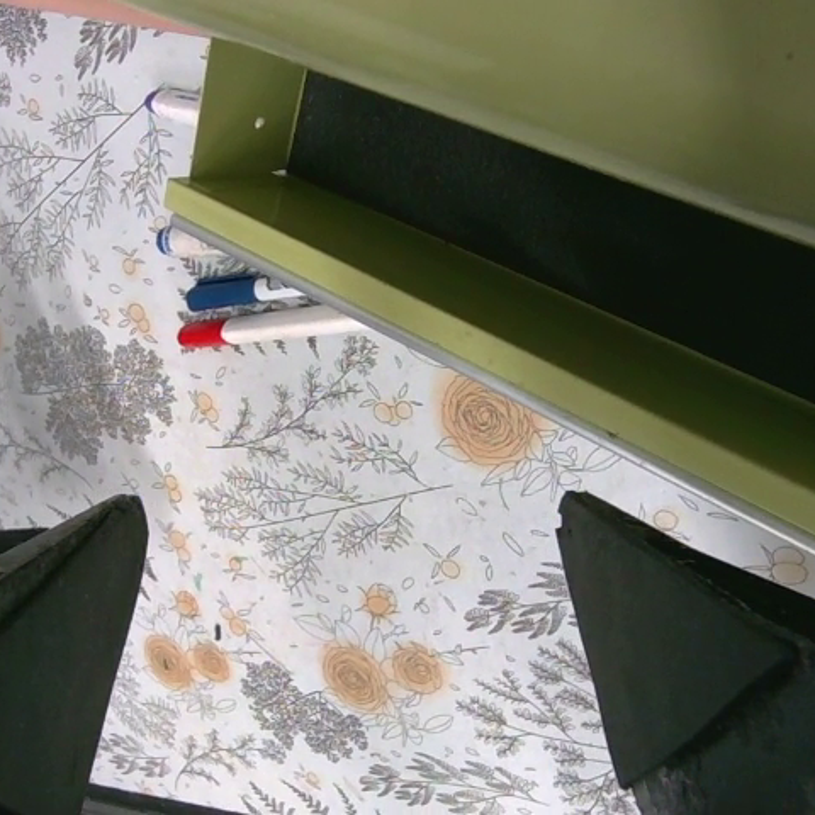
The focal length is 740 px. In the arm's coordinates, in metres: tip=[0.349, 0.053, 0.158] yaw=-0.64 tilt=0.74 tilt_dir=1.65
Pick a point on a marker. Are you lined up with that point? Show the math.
Marker: pixel (309, 321)
Where the gripper would land if lowered vertically: (497, 396)
Offset right in the image ≈ -0.110 m
Offset up in the image ≈ -0.002 m
Image right, in the arm's axes = (cos(yaw), sin(yaw)) = (cos(-0.64), sin(-0.64)) = (0.802, -0.597)
Image up, in the arm's axes = (-sin(yaw), cos(yaw)) = (0.597, 0.802)
Move = offset right * image right + offset up * image up = -0.110 * (0.802, -0.597) + (-0.002) * (0.597, 0.802) = (-0.089, 0.064) m
Target = tip + move = (0.349, 0.053) + (-0.089, 0.064) = (0.260, 0.117) m
Length of the move = sqrt((-0.089)^2 + 0.064^2) = 0.110 m
Lined up (within 0.02 m)? 0.110 >= 0.02, so no
